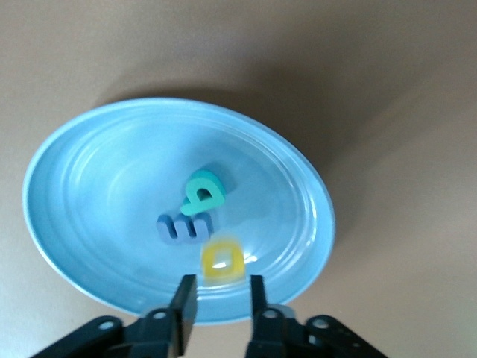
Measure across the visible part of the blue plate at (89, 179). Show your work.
Real size ≈ 18.6 cm
Edge pixels: (23, 185), (333, 235)
Size in pixels = √((333 - 23)² + (235 - 185)²) = 314 px
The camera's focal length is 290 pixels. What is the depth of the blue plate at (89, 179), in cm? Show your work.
Distance = focal length · real size / size in pixels = 290 · 18.6 / 314 = 17.2 cm
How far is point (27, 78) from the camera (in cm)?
15.6
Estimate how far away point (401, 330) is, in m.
0.29
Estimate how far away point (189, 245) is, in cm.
21.5
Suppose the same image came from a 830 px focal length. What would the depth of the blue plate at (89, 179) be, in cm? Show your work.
Distance = focal length · real size / size in pixels = 830 · 18.6 / 314 = 49.2 cm
